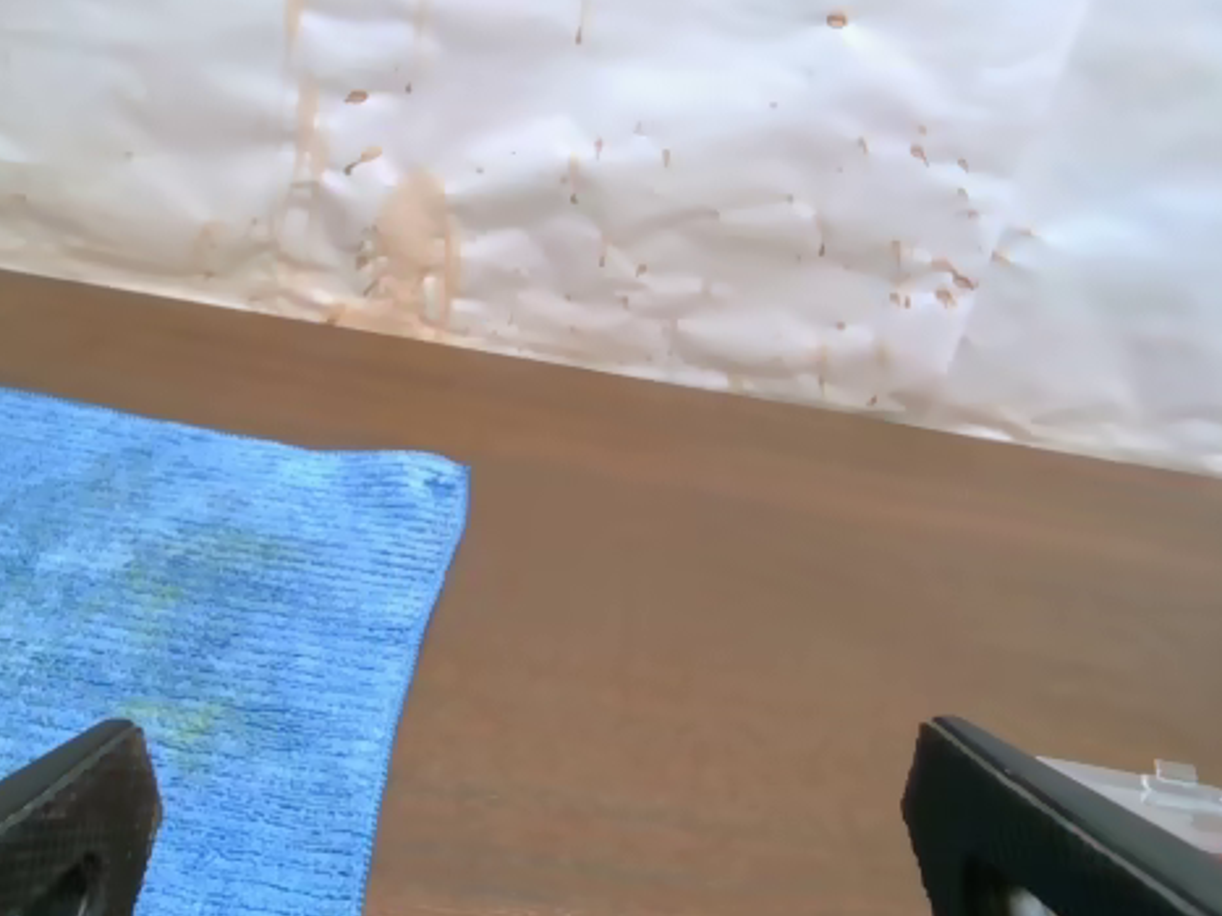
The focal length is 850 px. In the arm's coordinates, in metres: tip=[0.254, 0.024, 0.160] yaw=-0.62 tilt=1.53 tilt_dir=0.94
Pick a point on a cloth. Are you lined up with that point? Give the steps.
Cloth: at (48, 563)
Where the gripper would land if lowered vertically: below the image
Error right in the image ≈ -0.187 m
Error up in the image ≈ 0.213 m
Image right, in the arm's axes = (cos(yaw), sin(yaw)) = (cos(-0.62), sin(-0.62)) = (0.814, -0.581)
Image up, in the arm's axes = (-sin(yaw), cos(yaw)) = (0.581, 0.814)
Move = error right · image right + error up · image up = -0.187 · (0.814, -0.581) + 0.213 · (0.581, 0.814) = (-0.028, 0.282) m
New position = tip + move = (0.254, 0.024) + (-0.028, 0.282) = (0.226, 0.306) m
Length of the move = √((-0.028)² + 0.282²) = 0.283 m
Lined up (within 0.02 m)? 0.283 ≥ 0.02, so no
